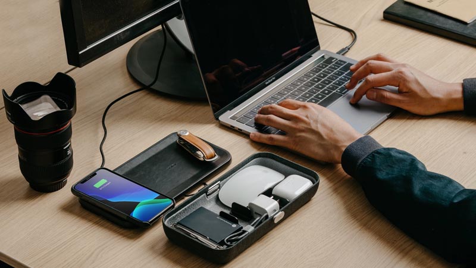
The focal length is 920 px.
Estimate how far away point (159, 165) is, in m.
1.417
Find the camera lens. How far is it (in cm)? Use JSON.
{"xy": [45, 158], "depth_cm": 133.9}
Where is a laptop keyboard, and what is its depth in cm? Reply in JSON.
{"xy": [306, 89], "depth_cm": 158.1}
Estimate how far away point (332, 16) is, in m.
1.831
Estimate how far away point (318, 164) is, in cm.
143.1
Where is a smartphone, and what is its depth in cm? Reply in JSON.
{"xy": [122, 198], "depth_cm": 133.7}
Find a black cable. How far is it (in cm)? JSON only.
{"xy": [131, 93], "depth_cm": 159.2}
